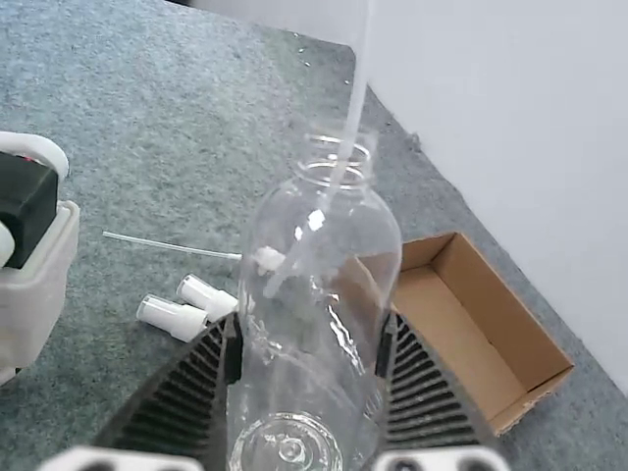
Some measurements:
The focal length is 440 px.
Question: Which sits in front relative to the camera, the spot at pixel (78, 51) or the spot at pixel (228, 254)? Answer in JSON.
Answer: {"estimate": "spot at pixel (228, 254)"}

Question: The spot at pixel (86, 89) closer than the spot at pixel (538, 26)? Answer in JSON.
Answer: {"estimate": true}

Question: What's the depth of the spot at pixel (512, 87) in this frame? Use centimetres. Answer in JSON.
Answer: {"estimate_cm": 54.5}

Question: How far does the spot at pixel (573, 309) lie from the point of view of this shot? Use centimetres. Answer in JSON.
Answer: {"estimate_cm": 50.9}

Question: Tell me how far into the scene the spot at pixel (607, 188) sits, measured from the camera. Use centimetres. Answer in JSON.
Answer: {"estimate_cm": 47.6}

